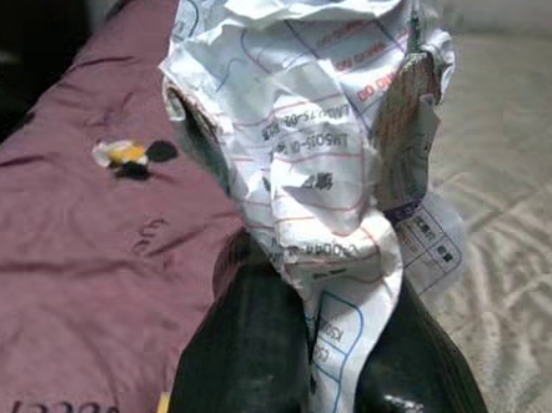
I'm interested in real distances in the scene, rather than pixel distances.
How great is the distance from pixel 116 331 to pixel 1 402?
0.364ft

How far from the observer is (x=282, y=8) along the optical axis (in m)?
0.067

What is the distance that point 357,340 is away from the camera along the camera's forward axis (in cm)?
6.1

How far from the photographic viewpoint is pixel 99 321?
1.552 ft

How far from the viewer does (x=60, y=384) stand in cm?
39.9

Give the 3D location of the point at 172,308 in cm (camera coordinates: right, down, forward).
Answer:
(-10.1, 10.0, 49.2)

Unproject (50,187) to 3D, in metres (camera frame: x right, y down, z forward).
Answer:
(-0.295, -0.024, 0.656)

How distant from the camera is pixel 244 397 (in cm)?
5.4

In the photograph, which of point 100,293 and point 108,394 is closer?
point 108,394

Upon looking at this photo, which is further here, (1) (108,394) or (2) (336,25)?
(1) (108,394)

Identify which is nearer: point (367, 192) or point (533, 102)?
point (367, 192)

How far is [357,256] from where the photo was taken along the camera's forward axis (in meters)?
0.061

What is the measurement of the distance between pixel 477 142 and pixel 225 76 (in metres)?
0.811

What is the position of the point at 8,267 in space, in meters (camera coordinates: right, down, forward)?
(-0.284, 0.065, 0.529)

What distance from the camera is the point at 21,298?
19.33 inches

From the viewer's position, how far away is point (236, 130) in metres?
0.070

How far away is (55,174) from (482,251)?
21.98 inches

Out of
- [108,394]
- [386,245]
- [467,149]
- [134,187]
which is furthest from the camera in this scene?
[467,149]

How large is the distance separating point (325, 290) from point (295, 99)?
25mm

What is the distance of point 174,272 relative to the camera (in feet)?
1.744

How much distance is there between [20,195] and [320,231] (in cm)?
67.0

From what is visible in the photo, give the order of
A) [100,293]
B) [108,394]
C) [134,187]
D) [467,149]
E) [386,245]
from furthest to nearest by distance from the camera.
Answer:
[467,149] → [134,187] → [100,293] → [108,394] → [386,245]

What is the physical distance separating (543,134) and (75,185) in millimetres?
726
